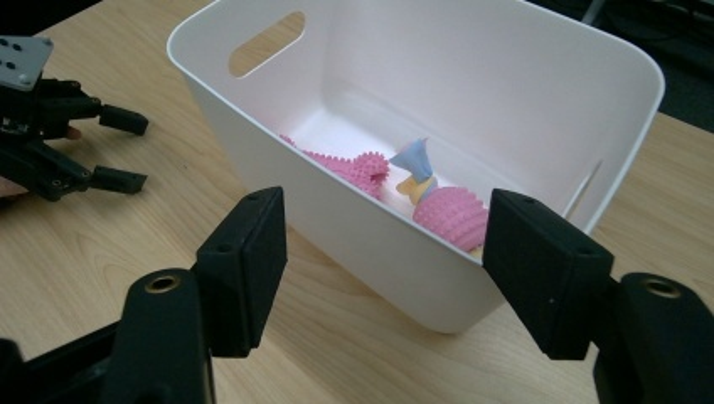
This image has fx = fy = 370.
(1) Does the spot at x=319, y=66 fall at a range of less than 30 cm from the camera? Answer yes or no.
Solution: No
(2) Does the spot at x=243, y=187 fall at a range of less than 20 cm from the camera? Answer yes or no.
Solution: No
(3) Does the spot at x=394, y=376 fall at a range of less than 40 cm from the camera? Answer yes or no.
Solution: Yes
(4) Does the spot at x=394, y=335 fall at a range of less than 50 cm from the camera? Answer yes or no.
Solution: Yes
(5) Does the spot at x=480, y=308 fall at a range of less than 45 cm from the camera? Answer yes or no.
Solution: Yes
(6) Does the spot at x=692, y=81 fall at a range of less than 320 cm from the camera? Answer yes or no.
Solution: Yes
